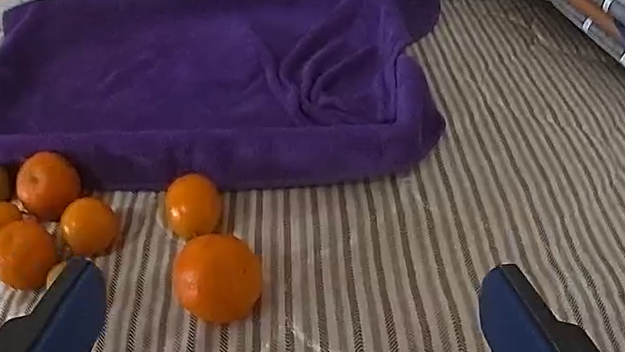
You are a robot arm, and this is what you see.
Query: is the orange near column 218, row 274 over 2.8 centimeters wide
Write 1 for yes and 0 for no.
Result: 1
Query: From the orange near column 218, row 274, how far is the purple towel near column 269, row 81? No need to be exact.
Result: 17 centimeters.
